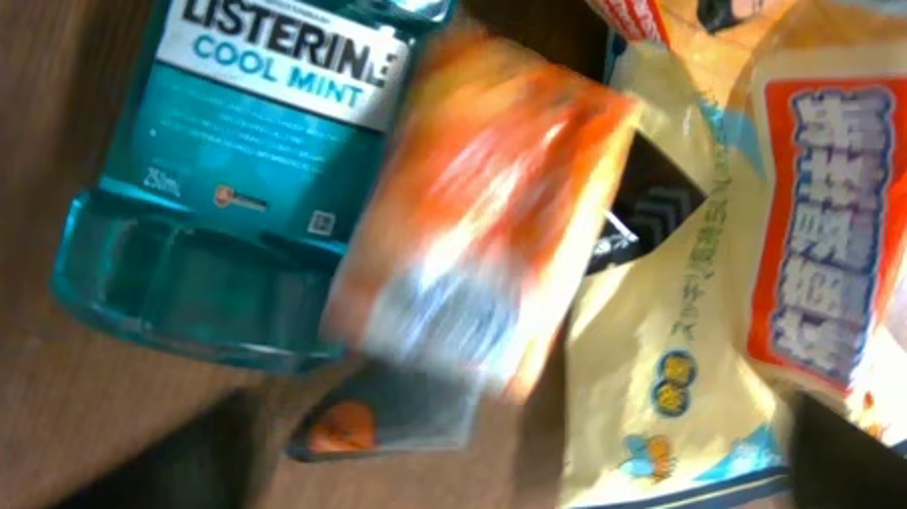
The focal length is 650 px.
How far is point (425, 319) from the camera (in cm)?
15.9
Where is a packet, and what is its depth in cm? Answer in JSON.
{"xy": [463, 267], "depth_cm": 16.0}
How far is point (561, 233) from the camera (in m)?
0.16
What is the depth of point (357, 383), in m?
0.19
